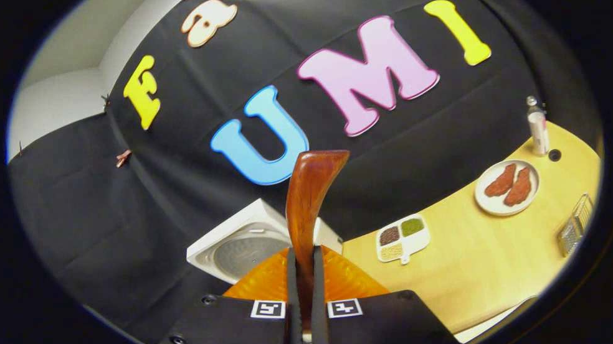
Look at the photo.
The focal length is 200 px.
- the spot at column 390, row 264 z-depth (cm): 46.4
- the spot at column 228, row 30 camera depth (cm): 47.5
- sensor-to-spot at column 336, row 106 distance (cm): 55.5
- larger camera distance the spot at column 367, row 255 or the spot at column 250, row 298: spot at column 367, row 255
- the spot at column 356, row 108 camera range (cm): 54.8
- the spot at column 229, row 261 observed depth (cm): 34.7
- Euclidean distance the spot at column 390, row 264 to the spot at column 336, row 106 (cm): 54.0
